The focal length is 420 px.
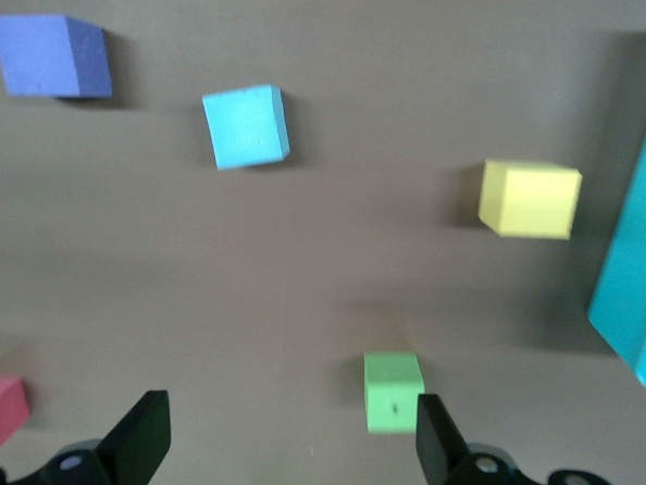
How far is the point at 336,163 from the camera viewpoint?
0.430m

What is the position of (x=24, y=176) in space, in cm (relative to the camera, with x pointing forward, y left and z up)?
(44.2, 31.5, 6.9)

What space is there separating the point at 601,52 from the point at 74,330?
0.634 m

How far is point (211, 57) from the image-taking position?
0.402 meters

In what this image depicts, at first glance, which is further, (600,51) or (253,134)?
(600,51)

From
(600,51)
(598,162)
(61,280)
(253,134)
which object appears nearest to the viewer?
(253,134)

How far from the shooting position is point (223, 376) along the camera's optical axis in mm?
512

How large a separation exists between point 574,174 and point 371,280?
0.220m

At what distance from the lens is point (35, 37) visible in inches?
13.45

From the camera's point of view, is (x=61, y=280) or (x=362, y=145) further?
(x=61, y=280)

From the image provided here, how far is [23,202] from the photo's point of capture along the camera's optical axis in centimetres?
45.1

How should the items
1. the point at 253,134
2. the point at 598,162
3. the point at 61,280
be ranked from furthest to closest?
1. the point at 61,280
2. the point at 598,162
3. the point at 253,134

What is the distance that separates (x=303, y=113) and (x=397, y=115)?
92 mm

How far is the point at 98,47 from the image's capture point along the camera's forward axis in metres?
0.387

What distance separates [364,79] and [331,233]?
0.157 m

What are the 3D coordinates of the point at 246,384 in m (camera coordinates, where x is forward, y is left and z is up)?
(0.515, 0.094, -0.175)

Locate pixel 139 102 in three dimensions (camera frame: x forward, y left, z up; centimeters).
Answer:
(41.6, 18.1, 13.8)

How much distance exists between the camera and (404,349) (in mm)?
494

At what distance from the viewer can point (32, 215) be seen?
0.455 metres

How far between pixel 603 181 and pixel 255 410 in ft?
1.556

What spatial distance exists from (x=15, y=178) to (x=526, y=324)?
584mm

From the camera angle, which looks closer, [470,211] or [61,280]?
[470,211]

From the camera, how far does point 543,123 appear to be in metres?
0.413
